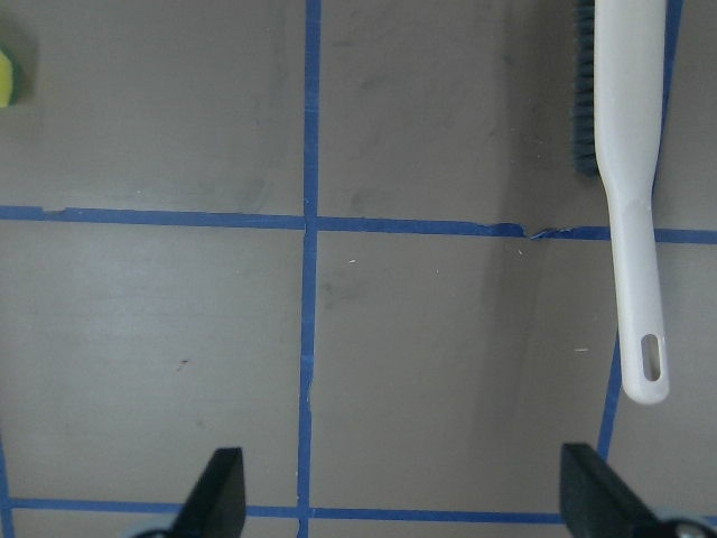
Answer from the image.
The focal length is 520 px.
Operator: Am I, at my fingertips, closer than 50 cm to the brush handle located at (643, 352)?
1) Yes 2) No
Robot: 1
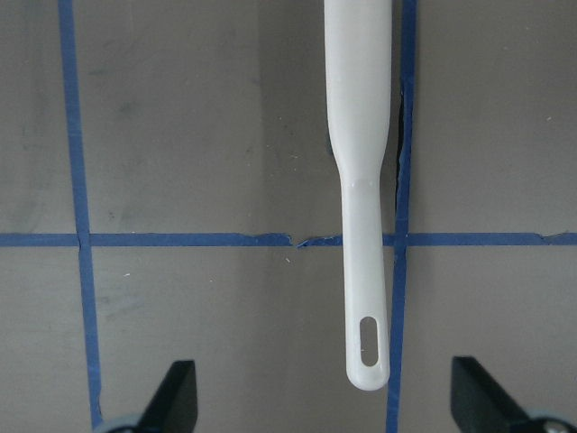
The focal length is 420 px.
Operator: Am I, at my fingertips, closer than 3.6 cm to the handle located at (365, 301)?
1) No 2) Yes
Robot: 1
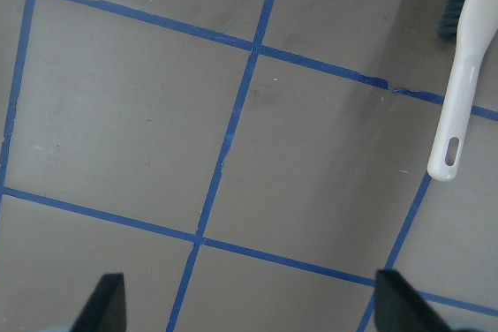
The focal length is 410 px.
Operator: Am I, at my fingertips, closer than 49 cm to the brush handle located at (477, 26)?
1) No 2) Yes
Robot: 2
